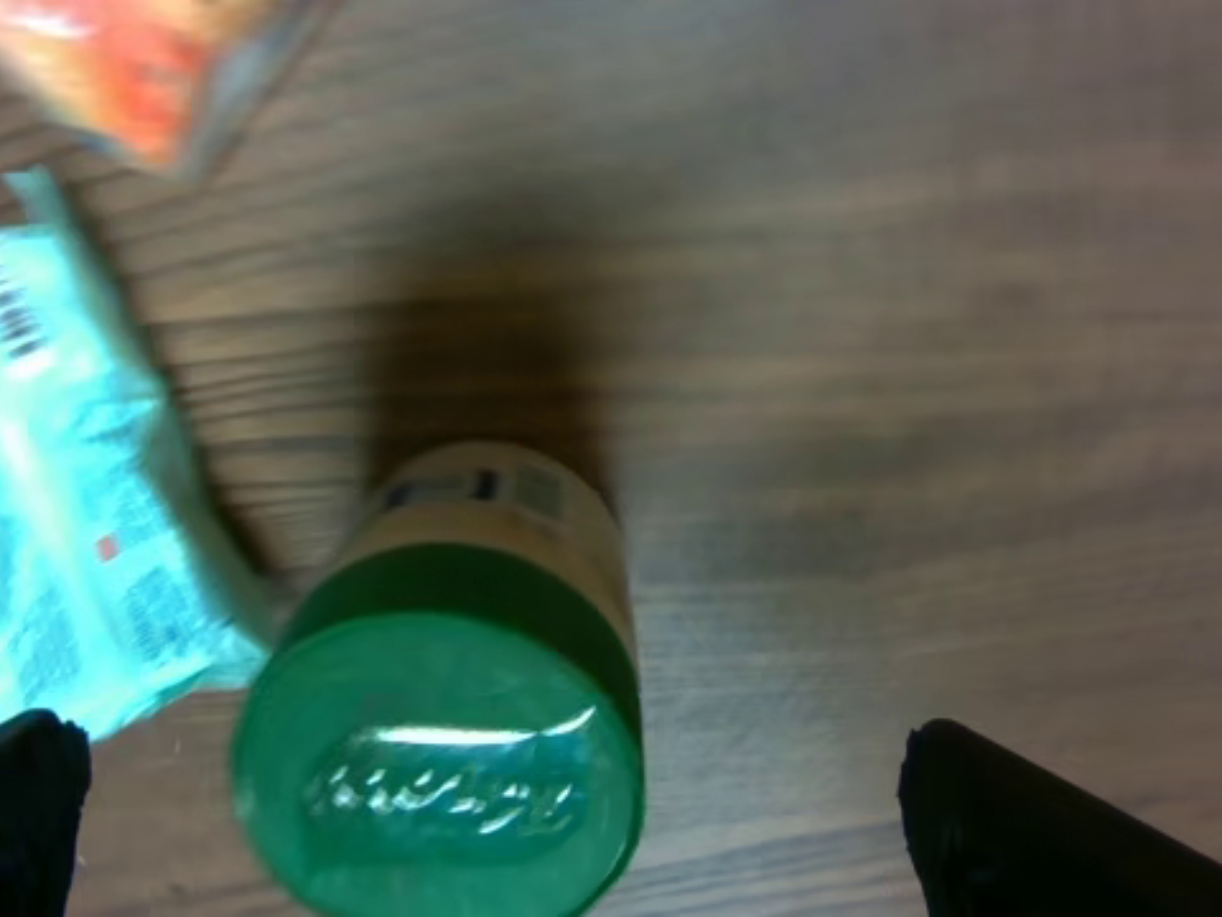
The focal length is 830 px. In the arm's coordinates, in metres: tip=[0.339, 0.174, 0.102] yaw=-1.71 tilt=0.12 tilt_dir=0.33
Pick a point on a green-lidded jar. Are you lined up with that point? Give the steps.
Green-lidded jar: pixel (441, 798)
Where the gripper would land: (519, 636)
Error right in the image ≈ -0.012 m
Error up in the image ≈ -0.026 m
Image right, in the arm's axes = (cos(yaw), sin(yaw)) = (cos(-1.71), sin(-1.71)) = (-0.139, -0.990)
Image up, in the arm's axes = (-sin(yaw), cos(yaw)) = (0.990, -0.139)
Move = error right * image right + error up * image up = -0.012 * (-0.139, -0.990) + (-0.026) * (0.990, -0.139) = (-0.024, 0.015) m
Goal = tip + move = (0.339, 0.174) + (-0.024, 0.015) = (0.315, 0.189) m
Distance to move = sqrt((-0.024)^2 + 0.015^2) = 0.028 m
Lined up (within 0.02 m)? 0.028 >= 0.02, so no
